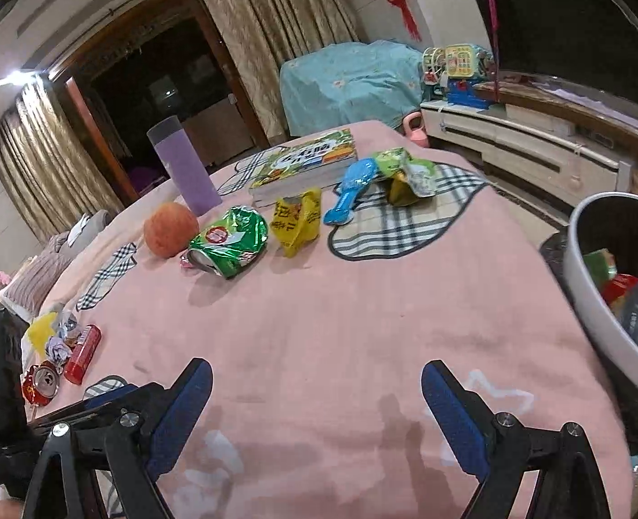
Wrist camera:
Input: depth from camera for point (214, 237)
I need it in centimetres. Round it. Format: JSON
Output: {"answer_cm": 29}
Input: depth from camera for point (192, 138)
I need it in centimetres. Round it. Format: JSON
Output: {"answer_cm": 322}
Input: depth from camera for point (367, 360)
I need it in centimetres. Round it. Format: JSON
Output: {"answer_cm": 16}
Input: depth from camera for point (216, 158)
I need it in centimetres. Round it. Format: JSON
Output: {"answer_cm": 348}
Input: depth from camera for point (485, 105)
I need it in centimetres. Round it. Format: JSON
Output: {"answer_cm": 101}
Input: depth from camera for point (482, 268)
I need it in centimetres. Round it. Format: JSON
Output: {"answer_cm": 18}
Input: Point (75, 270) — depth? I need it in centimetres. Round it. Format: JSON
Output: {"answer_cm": 133}
